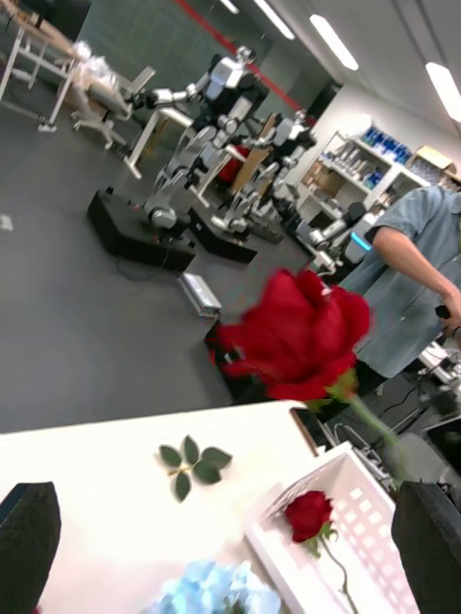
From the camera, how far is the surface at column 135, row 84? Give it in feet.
14.4
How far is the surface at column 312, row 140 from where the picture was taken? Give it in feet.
11.8
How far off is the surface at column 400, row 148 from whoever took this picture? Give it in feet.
17.1
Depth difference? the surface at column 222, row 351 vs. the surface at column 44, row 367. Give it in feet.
2.4
